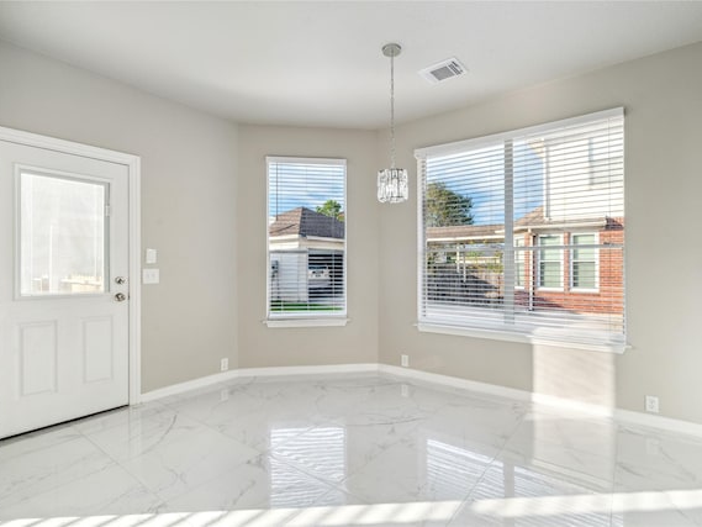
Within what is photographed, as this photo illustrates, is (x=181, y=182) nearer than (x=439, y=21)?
No

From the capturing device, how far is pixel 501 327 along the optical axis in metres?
3.65

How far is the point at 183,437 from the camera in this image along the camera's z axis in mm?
2880

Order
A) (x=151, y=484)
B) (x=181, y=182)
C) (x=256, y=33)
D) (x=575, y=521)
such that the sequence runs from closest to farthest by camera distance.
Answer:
(x=575, y=521) < (x=151, y=484) < (x=256, y=33) < (x=181, y=182)

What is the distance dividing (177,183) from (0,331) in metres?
1.76

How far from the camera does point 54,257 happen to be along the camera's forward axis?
121 inches

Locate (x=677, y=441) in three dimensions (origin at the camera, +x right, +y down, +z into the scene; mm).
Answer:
(2206, 1197, 2616)

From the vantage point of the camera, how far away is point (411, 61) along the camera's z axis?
297cm

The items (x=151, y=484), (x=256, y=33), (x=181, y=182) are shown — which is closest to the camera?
(x=151, y=484)

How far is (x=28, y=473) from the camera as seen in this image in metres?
2.41

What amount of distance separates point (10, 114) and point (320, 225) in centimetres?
262

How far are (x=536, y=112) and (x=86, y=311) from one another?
13.3 feet

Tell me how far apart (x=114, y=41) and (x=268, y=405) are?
9.76 feet

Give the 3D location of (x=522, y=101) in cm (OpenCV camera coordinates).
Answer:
(153, -143, 350)

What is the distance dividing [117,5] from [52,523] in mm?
2770

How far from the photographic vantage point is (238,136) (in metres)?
4.37

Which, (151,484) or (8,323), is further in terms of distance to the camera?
(8,323)

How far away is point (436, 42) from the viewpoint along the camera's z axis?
8.94ft

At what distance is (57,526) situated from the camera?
1.91 metres

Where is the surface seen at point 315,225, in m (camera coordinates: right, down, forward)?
(-0.39, -0.42, 4.42)

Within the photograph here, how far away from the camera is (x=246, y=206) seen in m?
4.38

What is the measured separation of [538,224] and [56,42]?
12.7 ft

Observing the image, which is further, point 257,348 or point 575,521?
point 257,348
